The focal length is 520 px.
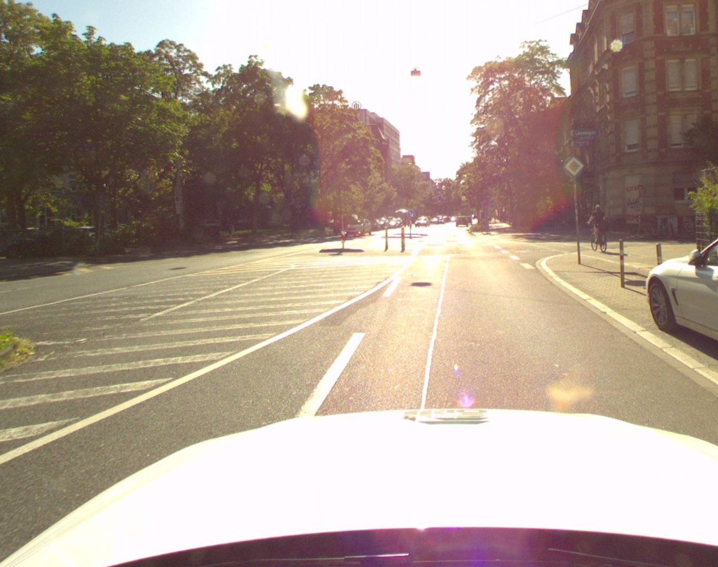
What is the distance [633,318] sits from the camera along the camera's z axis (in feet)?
22.9

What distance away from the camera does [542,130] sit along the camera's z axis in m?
43.3

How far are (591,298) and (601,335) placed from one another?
2.77 m

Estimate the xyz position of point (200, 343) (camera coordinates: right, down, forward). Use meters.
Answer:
(-1.86, 0.67, 6.82)

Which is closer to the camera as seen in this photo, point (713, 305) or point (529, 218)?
point (713, 305)

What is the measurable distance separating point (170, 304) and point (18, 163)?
1029 inches

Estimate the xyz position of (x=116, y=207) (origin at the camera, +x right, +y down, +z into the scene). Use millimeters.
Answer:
(-16680, -5518, 39212)

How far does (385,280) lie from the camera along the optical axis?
482 inches

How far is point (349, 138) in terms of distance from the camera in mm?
46586

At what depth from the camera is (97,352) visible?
6.54 m

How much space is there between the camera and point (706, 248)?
5242 millimetres

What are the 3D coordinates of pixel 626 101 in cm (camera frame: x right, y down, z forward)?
(1743, -1162, 3058)

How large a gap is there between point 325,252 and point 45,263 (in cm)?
1137

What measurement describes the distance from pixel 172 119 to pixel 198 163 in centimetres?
1067

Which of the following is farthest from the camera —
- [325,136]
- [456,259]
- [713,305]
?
[325,136]

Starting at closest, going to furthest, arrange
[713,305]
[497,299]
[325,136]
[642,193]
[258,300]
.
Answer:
[713,305] → [497,299] → [258,300] → [642,193] → [325,136]

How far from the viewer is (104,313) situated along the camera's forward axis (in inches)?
358

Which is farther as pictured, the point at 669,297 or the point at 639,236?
the point at 639,236

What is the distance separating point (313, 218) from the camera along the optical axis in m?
67.7

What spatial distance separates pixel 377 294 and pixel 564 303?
346 centimetres

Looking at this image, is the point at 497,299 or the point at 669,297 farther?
the point at 497,299

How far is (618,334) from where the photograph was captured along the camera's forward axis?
6206 millimetres

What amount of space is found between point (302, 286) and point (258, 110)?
1447 inches
